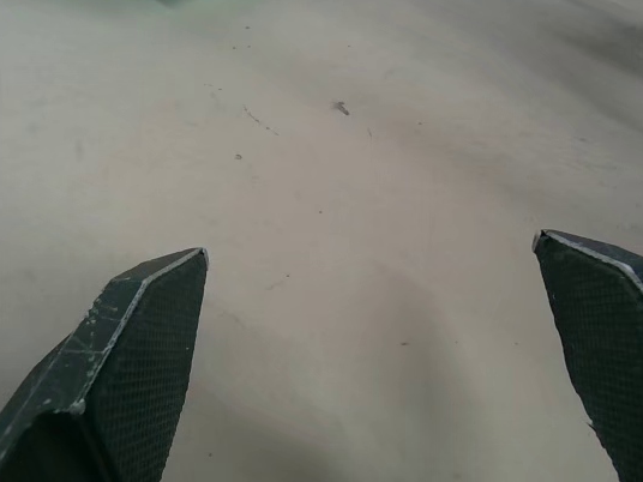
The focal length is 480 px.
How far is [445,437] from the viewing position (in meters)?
0.11

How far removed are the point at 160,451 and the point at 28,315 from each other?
6.2 centimetres

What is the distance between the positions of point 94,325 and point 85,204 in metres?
0.08

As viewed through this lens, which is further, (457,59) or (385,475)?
(457,59)

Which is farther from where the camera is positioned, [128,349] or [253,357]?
[253,357]

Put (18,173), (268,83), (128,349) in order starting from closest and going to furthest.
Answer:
(128,349) → (18,173) → (268,83)

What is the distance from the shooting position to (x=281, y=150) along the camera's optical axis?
16.5 centimetres

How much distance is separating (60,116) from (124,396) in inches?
4.99

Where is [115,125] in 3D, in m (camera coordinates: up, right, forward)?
(0.039, -0.069, 0.159)

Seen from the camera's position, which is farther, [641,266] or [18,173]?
[18,173]

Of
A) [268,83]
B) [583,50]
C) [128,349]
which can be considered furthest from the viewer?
[583,50]

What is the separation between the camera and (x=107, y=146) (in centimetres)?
15.2

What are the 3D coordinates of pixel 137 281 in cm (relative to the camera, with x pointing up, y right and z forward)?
(-0.6, -2.8, 7.4)

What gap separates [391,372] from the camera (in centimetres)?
12.2

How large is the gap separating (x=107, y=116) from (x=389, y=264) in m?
0.11

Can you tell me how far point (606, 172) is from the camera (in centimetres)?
18.9

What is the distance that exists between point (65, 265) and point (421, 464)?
4.00 inches

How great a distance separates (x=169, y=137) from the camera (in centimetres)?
15.9

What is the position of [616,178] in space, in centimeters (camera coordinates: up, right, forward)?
(2.6, 12.0, 18.8)

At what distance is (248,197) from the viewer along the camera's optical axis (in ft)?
0.49

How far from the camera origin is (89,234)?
0.13 metres

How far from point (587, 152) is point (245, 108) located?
14.2cm

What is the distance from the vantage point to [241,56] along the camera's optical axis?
0.20 meters
